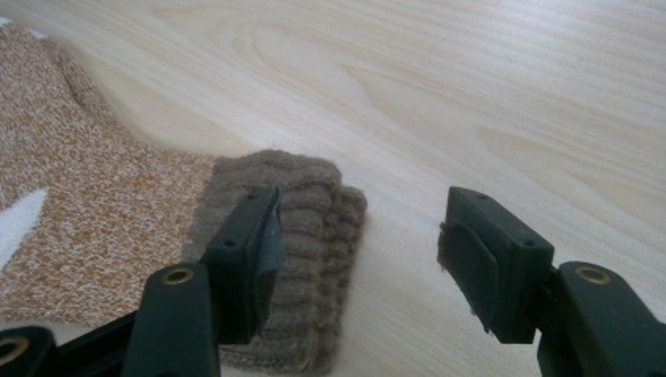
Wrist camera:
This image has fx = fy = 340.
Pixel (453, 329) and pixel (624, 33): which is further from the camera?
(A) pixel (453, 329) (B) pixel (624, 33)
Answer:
B
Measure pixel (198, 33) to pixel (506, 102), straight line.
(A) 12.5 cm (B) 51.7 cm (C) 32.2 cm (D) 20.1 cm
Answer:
D
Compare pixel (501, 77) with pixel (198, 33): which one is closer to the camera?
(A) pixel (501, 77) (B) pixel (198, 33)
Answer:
A
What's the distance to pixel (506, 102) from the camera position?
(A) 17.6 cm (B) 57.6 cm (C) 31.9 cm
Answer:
A
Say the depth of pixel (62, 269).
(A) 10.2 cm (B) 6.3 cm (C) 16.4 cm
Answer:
C
